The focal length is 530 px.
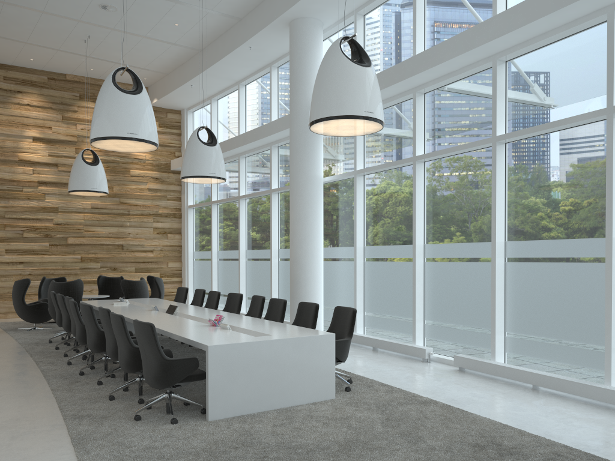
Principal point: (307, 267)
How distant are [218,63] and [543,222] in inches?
346

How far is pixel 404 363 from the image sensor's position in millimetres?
7976

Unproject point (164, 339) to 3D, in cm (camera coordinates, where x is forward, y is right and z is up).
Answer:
(1031, -277, -140)

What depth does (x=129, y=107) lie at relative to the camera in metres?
6.82

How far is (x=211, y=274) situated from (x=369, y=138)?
741cm

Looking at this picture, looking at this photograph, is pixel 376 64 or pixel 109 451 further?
pixel 376 64

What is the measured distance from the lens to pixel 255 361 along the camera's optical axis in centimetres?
537

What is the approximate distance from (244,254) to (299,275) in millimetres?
3965

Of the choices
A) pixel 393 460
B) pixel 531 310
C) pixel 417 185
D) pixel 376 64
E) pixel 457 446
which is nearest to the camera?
pixel 393 460

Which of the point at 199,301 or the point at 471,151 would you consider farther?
the point at 199,301

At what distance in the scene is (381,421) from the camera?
5.10 m

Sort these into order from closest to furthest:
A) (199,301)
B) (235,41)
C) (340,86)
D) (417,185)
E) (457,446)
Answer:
(457,446) < (340,86) < (417,185) < (199,301) < (235,41)

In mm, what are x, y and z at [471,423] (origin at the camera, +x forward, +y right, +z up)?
(5032, 1552, -1476)

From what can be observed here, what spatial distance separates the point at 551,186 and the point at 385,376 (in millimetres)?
3186

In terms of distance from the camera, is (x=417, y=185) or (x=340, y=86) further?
(x=417, y=185)

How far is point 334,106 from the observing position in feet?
19.0

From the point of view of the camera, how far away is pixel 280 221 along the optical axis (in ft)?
41.0

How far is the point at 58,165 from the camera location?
14660 millimetres

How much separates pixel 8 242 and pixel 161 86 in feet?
19.5

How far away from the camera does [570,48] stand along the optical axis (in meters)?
6.30

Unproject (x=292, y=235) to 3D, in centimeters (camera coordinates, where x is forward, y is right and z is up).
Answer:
(1031, -30, 62)

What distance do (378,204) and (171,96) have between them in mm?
8355

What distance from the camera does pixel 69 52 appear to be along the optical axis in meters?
13.2
